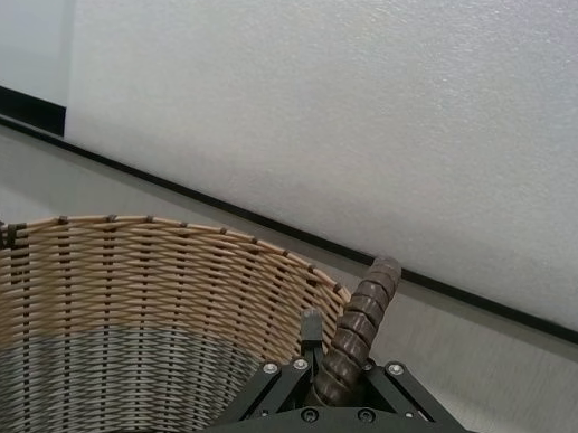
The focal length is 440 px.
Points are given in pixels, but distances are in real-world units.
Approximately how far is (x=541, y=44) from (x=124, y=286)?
0.435 meters

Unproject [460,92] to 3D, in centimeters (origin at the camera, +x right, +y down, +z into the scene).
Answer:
(15.9, -11.5, 40.2)

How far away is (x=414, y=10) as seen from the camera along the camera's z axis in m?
0.407

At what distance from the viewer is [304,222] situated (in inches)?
19.67

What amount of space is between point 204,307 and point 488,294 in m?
0.279

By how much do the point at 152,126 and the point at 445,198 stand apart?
37.8cm

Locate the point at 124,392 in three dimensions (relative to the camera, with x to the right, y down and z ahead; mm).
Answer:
(-167, 178, 452)

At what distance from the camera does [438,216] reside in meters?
0.431

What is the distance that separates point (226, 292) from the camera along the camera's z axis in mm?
440

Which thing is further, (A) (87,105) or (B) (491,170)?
(A) (87,105)

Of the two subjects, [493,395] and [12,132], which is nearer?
[493,395]

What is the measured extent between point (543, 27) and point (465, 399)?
0.375 meters

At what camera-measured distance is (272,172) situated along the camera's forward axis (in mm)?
508

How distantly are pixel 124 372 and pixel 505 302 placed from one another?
381 mm

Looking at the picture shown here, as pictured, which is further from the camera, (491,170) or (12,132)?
(12,132)

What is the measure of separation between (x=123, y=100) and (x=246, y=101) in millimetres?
196

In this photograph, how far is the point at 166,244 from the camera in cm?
42.8

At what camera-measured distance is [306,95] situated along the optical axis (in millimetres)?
472

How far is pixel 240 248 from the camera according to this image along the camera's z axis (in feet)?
1.396

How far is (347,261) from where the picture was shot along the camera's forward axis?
20.03 inches

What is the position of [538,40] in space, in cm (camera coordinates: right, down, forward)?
(21.3, -15.0, 36.6)
